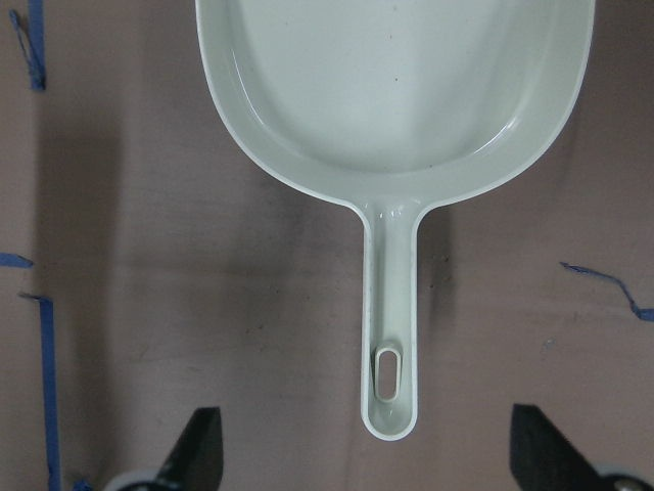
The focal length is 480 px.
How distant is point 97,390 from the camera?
35.8 cm

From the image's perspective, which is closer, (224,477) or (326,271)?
(326,271)

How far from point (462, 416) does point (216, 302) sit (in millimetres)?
203

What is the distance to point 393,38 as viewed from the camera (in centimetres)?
29.9

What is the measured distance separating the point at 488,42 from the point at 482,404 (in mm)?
253

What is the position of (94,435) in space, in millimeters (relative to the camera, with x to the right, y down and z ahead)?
(-181, 147, 367)

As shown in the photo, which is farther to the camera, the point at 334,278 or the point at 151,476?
the point at 151,476

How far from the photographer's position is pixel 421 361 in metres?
0.349

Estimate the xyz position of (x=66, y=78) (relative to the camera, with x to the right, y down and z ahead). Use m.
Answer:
(-0.171, -0.109, 0.310)

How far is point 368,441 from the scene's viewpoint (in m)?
0.364

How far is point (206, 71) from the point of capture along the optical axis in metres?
0.254

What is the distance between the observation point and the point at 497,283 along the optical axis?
1.099ft

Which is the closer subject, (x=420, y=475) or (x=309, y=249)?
(x=309, y=249)

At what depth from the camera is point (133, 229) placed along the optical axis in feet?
1.085

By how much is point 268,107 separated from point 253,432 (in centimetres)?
23.9

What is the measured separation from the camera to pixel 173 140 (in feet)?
1.042

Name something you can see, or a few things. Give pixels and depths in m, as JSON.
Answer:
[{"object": "handle", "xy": [389, 339], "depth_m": 0.262}]

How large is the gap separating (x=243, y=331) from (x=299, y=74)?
183 millimetres
